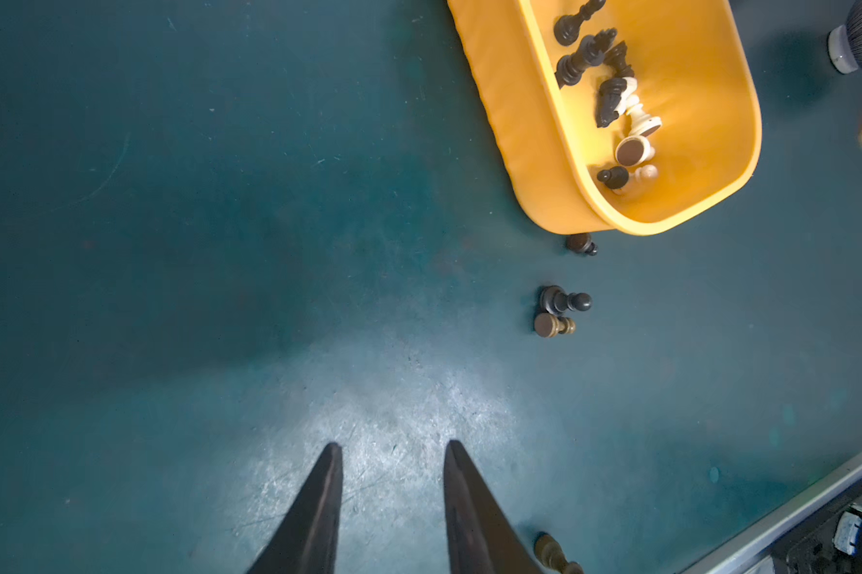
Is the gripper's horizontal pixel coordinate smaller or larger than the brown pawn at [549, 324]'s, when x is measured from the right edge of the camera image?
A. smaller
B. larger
B. larger
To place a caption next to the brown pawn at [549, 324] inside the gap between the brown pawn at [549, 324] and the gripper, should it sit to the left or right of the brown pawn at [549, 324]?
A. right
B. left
B. left
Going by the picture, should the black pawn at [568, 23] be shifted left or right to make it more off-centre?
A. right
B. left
A. right
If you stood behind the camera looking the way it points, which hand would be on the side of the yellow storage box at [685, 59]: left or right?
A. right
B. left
A. right
